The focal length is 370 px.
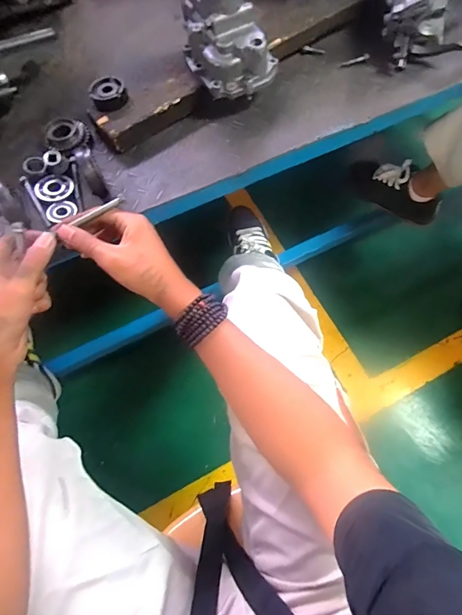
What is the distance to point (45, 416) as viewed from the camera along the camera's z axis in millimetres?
548

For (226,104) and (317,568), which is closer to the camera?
(317,568)

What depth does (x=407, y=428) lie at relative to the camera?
1.030 metres

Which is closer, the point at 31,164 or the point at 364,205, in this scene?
the point at 31,164

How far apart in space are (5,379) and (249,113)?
22.04 inches

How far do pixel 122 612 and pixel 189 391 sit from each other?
2.426 feet

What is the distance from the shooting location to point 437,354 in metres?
1.127

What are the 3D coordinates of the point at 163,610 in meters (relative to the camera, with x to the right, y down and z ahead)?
(-0.075, 0.347, 0.446)

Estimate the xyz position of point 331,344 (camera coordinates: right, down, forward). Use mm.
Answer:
(329, 115, 1166)

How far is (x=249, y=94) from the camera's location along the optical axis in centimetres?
59.3

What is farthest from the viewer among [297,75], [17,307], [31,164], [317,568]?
[297,75]

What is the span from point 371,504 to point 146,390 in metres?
0.925

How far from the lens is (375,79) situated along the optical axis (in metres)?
0.659

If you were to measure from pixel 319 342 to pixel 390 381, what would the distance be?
0.763 m

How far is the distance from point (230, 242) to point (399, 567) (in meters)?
0.841

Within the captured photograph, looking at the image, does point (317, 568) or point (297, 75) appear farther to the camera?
point (297, 75)

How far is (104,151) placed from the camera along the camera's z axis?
0.645 m

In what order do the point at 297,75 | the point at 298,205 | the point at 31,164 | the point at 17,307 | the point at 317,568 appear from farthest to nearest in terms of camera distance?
the point at 298,205 → the point at 297,75 → the point at 31,164 → the point at 317,568 → the point at 17,307

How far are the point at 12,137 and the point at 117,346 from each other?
514 mm

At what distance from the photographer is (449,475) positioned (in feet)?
3.331

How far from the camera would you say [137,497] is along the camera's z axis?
1081 millimetres

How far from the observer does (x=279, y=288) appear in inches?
22.66

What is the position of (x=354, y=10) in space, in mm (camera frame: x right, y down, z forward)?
(236, -566, 651)
